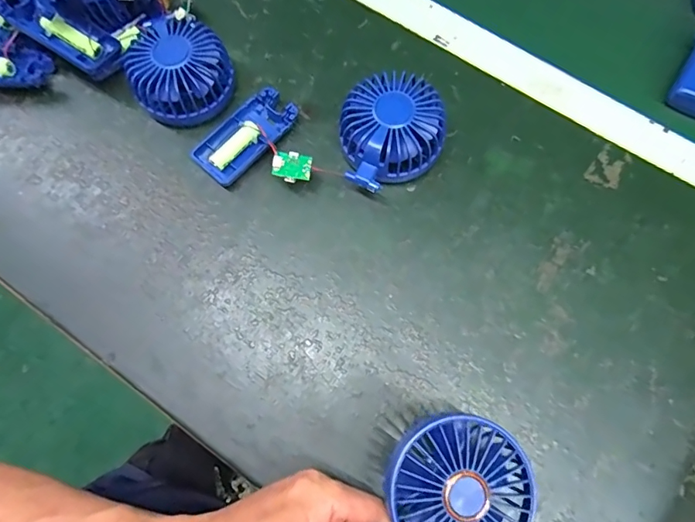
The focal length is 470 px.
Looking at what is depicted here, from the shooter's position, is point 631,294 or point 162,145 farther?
point 162,145

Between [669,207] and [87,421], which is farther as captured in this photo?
[87,421]

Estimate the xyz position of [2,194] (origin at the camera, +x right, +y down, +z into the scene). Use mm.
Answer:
(-294, -57, 398)

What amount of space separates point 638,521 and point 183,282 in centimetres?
37.5

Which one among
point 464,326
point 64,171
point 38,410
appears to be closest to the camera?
point 464,326

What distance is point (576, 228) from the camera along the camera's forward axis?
0.386 meters

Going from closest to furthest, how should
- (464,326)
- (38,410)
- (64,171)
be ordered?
(464,326), (64,171), (38,410)

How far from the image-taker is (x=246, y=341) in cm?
36.3

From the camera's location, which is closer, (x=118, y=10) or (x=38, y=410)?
(x=118, y=10)

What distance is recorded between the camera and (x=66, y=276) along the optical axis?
37.7 cm

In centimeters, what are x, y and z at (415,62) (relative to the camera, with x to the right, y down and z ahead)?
(6.3, -18.4, 43.2)

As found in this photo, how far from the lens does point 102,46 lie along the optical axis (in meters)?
0.411

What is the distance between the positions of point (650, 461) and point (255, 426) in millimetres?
285

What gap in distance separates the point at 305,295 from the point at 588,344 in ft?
0.726

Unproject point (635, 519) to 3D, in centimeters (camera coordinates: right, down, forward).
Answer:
(19.8, 17.7, 32.1)

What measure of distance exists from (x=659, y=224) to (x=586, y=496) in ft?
0.724

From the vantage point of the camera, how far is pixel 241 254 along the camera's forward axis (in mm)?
383

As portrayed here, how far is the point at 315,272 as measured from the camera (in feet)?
1.237

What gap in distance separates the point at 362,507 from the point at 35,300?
297mm

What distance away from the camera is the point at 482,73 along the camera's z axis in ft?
1.415

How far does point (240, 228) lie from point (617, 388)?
317mm

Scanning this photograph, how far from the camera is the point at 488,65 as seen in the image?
437mm

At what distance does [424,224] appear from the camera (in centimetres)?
39.1
